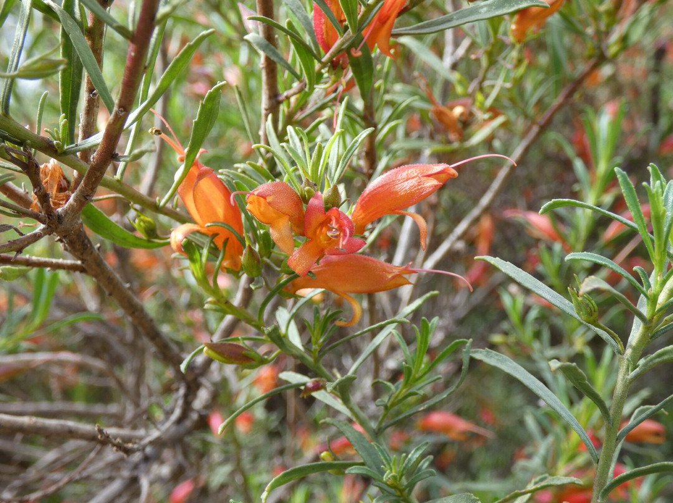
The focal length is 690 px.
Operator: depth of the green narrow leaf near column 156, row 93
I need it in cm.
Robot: Around 12.0 centimeters.
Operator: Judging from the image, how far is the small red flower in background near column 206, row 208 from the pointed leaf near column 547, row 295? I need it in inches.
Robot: The distance is about 2.8 inches.
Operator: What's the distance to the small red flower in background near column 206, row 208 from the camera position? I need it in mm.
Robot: It's 147 millimeters away.
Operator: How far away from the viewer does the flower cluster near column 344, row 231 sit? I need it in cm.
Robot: I'd say 13.2 centimeters.
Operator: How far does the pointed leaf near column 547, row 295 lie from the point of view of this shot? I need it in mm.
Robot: It's 136 millimeters away.
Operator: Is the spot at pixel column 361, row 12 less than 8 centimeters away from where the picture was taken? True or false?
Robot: False
